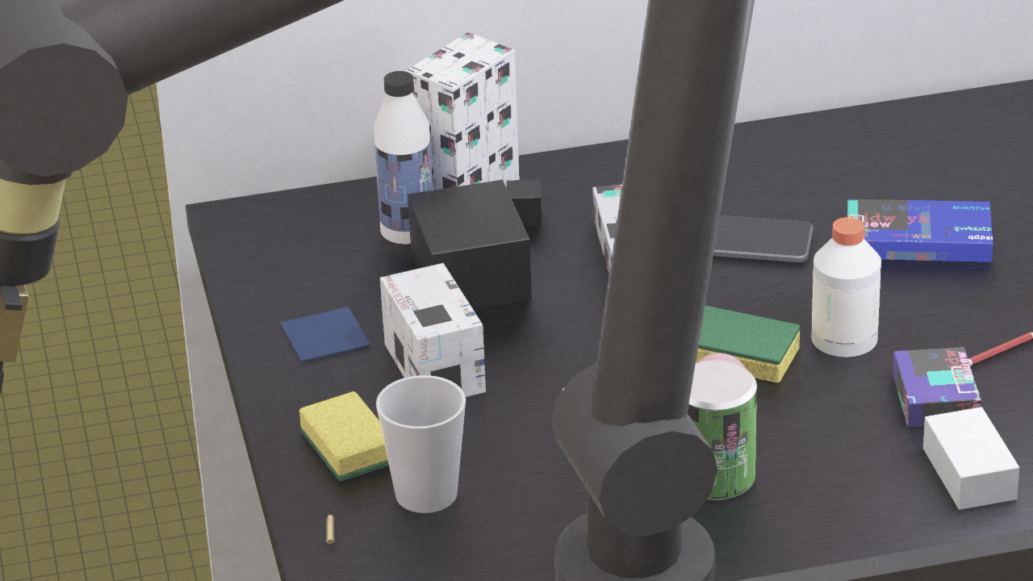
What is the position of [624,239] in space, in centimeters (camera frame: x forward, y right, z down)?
(246.4, 8.7, -4.2)

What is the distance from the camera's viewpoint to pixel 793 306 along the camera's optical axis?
302.0cm

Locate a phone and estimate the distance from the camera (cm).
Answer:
(763,239), 310.7 cm

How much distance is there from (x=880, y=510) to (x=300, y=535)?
20.65 inches

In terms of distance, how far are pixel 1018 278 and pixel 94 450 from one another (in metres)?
1.787

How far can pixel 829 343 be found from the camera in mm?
2942

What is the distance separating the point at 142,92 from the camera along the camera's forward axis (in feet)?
17.300

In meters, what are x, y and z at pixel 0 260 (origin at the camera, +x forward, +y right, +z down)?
(2.232, -0.379, -0.022)

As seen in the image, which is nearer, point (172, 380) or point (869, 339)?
point (869, 339)

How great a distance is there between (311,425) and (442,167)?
1.329ft

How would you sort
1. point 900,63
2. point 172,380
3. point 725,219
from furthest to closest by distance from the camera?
point 172,380 → point 900,63 → point 725,219

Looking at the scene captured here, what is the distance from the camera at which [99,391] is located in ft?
14.898

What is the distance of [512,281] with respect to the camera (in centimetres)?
302.5

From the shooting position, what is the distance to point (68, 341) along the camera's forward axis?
4.652 m

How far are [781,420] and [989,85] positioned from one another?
73.8 cm

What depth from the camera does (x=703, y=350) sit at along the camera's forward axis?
2925mm

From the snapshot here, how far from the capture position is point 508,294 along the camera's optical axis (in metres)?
3.032

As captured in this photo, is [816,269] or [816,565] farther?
[816,269]
